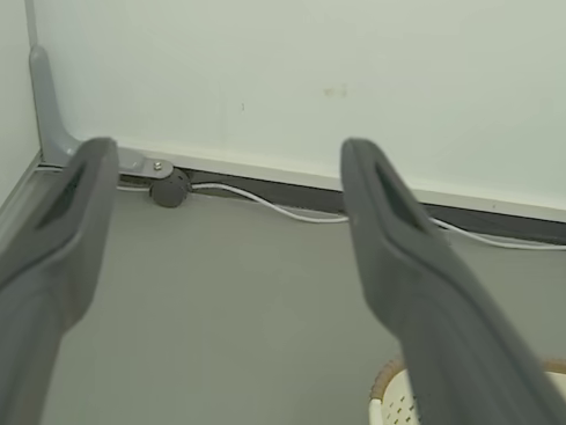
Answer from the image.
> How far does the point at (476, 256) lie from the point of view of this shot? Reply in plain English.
Measured from the camera, the point at (476, 256) is 79.8 centimeters away.
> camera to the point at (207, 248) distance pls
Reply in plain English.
The camera is separated from the point at (207, 248) by 73.7 centimeters.
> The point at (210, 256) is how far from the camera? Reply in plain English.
The distance between the lens and the point at (210, 256) is 72.9 centimeters.
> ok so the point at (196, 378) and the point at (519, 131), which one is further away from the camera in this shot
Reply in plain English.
Between the point at (196, 378) and the point at (519, 131), the one lying at greater depth is the point at (519, 131).
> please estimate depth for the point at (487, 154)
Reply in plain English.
Looking through the camera, the point at (487, 154) is about 77.4 centimeters away.
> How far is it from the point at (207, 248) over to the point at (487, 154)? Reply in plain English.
The straight-line distance between the point at (207, 248) and the point at (487, 154) is 38.6 centimeters.
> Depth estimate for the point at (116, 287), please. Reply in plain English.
The z-distance from the camera to the point at (116, 287) is 66.8 centimeters.
